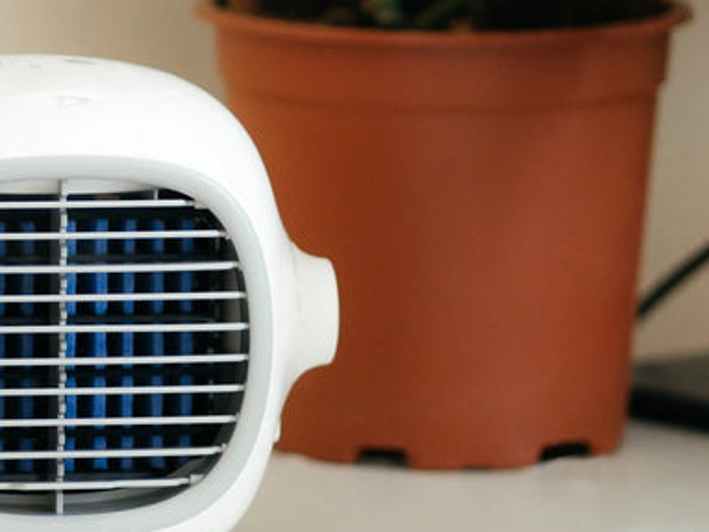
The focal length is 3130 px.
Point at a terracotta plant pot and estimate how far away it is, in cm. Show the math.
Pixel: (460, 227)
Opposite edges: (408, 34), (522, 464)
Size in the image = sqrt((522 - 408)^2 + (464 - 34)^2) = 445 px
True size ≈ 16.2 cm
Distance = focal length * true size / size in the image = 3130 * 16.2 / 445 = 113.9 cm
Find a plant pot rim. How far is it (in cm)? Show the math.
Pixel: (437, 38)
Opposite edges: (197, 12), (689, 19)
Size in the image = sqrt((689 - 197)^2 + (19 - 12)^2) = 492 px
True size ≈ 17.9 cm
Distance = focal length * true size / size in the image = 3130 * 17.9 / 492 = 113.9 cm
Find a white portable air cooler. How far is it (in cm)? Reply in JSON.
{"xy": [32, 317], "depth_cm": 96.4}
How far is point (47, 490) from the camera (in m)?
0.97
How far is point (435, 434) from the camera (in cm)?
114.0
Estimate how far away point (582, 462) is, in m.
1.15
